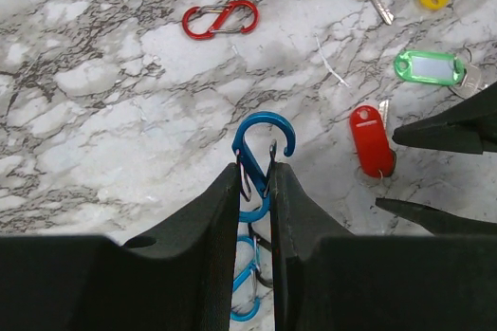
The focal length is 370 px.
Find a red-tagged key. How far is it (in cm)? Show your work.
Position in the image: (371, 141)
Endpoints: (367, 104), (378, 177)
Apparent size = sqrt((378 - 367)^2 + (177 - 104)^2) = 74 px
Physical size ≈ 4.9 cm
Depth = focal length * physical size / apparent size = 370 * 4.9 / 74 = 24.5 cm
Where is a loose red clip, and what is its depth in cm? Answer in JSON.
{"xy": [220, 19], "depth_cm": 24.6}
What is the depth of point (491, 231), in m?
0.133
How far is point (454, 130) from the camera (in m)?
0.179
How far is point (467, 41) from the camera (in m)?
0.266
